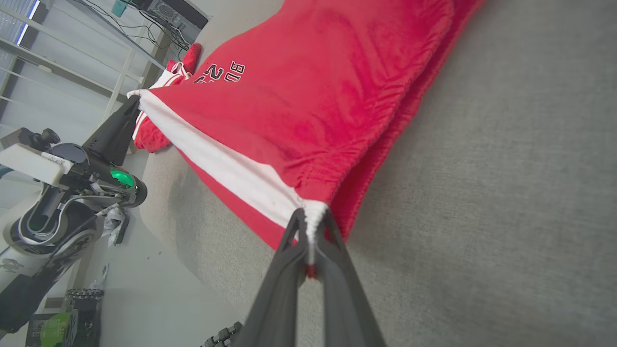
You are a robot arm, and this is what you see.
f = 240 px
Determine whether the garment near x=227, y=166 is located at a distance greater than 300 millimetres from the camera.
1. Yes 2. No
2
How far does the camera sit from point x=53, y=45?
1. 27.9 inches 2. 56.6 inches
2
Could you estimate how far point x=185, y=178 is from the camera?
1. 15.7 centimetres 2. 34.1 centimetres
2
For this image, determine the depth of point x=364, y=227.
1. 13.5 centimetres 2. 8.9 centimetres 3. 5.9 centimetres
1
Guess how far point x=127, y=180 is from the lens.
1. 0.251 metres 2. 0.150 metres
1
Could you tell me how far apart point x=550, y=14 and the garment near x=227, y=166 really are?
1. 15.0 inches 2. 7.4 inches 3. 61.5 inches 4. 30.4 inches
2
